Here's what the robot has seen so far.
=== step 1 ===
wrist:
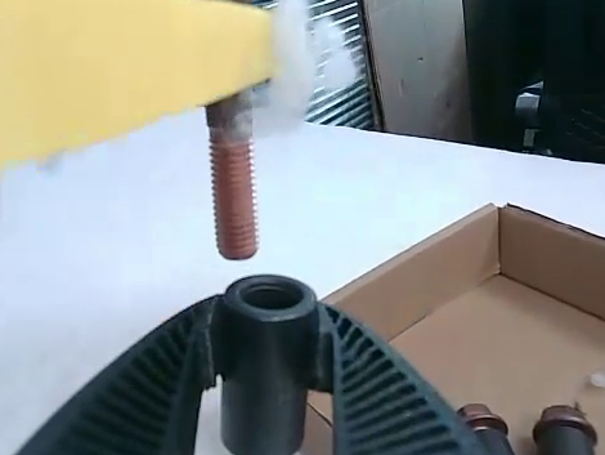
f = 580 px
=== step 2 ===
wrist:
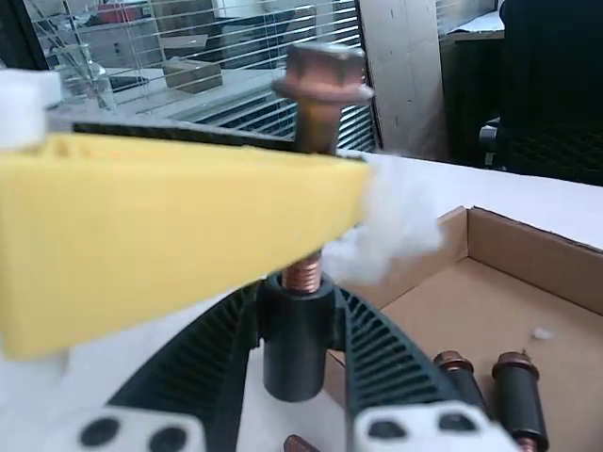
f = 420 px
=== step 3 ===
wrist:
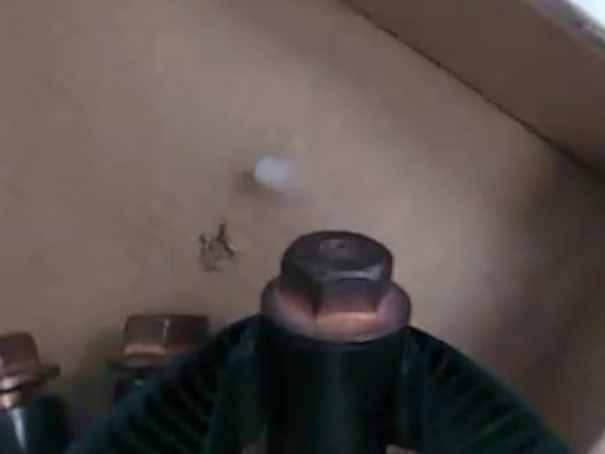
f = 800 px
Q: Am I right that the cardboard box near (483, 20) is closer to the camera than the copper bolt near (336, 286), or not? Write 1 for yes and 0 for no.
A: 0
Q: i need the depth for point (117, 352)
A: Judging by eye, point (117, 352) is 0.177 metres from the camera.
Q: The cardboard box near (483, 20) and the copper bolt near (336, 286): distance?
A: Between the cardboard box near (483, 20) and the copper bolt near (336, 286), the distance is 0.081 metres.
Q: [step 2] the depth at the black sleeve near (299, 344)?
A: The black sleeve near (299, 344) has a depth from the camera of 0.122 metres.
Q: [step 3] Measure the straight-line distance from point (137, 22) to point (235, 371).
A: In the real scene, point (137, 22) and point (235, 371) are separated by 0.108 metres, point to point.
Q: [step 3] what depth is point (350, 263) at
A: The photo places point (350, 263) at a depth of 0.120 metres.
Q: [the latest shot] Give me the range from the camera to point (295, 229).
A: Point (295, 229) sits 0.184 metres from the camera.
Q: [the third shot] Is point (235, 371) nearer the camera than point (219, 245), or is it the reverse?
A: Looking at point (235, 371) and point (219, 245), what sits nearer the lens is point (235, 371).
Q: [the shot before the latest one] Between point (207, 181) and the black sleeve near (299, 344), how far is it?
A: The distance from the black sleeve near (299, 344) to point (207, 181) is 0.070 metres.
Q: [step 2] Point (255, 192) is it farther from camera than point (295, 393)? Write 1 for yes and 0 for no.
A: 0
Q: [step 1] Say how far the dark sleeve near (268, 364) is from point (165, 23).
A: From the dark sleeve near (268, 364) to point (165, 23) it is 0.069 metres.
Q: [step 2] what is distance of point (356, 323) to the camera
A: Point (356, 323) sits 0.109 metres from the camera.
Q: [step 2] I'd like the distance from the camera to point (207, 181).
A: Point (207, 181) is at a depth of 0.066 metres.
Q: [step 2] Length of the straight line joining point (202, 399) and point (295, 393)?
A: As the crow flies, point (202, 399) to point (295, 393) is 0.051 metres.
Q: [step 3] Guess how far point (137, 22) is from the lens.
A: The depth of point (137, 22) is 0.195 metres.
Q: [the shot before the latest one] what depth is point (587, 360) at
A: Looking through the camera, point (587, 360) is about 0.247 metres away.
